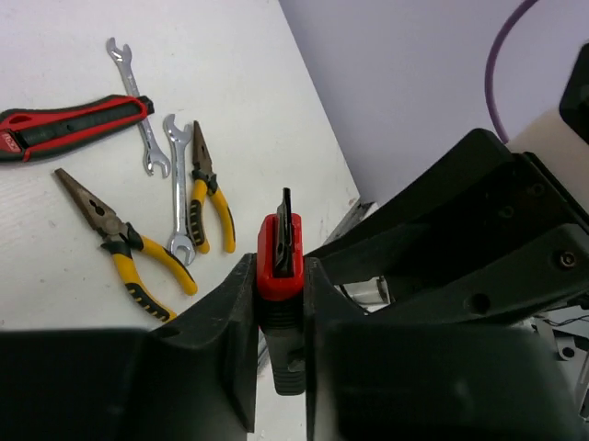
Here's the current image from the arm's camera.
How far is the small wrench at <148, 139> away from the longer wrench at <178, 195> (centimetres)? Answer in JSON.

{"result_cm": 6.4}

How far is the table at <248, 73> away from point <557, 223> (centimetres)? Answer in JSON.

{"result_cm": 50.9}

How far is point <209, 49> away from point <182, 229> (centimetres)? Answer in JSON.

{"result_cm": 27.0}

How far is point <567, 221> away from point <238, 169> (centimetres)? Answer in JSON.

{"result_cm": 39.7}

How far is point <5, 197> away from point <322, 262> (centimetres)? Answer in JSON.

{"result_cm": 24.4}

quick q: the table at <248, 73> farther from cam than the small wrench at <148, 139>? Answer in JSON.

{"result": true}

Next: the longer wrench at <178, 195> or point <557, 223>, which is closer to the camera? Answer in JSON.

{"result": "point <557, 223>"}

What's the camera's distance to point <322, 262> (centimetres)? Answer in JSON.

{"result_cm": 16.6}

